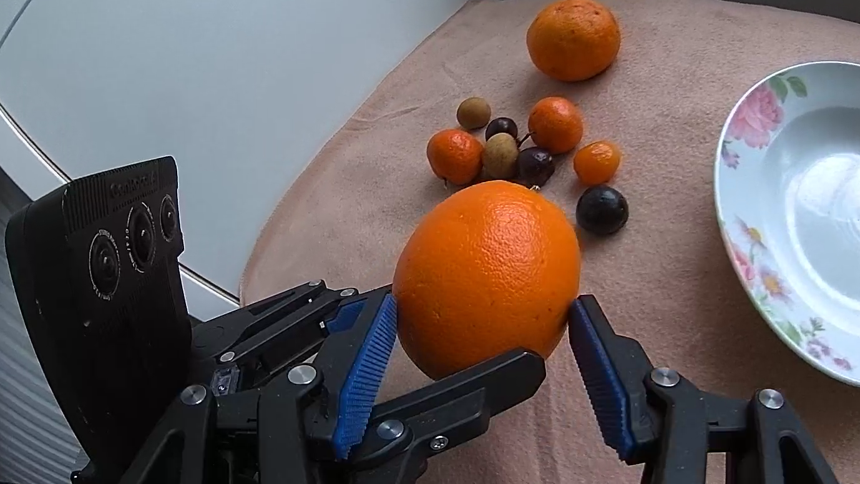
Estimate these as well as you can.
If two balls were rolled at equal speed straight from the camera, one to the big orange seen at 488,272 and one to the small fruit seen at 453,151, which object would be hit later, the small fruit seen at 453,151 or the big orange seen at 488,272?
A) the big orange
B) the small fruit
B
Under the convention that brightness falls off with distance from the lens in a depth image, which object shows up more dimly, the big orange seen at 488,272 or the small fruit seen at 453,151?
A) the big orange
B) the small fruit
B
